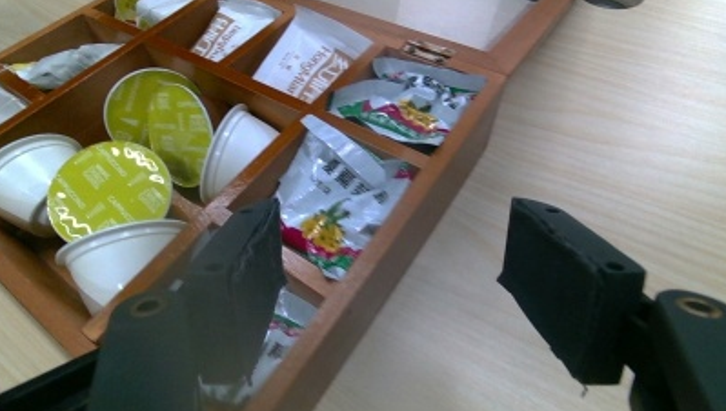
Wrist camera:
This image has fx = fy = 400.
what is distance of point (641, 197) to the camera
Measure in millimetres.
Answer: approximately 206 mm
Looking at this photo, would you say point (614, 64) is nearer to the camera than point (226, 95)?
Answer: no
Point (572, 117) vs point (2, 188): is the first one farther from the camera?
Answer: yes
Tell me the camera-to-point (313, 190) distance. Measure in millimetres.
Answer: approximately 172 mm
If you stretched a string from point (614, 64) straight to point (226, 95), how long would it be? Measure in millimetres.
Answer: approximately 250 mm
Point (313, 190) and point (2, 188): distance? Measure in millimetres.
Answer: approximately 146 mm
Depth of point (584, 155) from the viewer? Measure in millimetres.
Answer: approximately 224 mm
